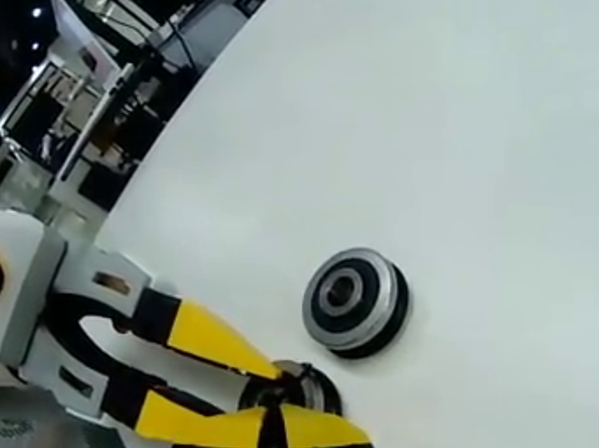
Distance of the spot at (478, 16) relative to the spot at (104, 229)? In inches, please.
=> ~22 inches
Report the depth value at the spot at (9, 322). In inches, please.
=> ~5 inches
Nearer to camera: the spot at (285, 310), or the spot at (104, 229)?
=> the spot at (285, 310)
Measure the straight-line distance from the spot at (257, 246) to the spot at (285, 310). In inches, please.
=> ~2 inches
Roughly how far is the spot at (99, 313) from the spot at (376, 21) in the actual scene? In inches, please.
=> ~12 inches
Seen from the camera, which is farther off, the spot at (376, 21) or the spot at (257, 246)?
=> the spot at (376, 21)
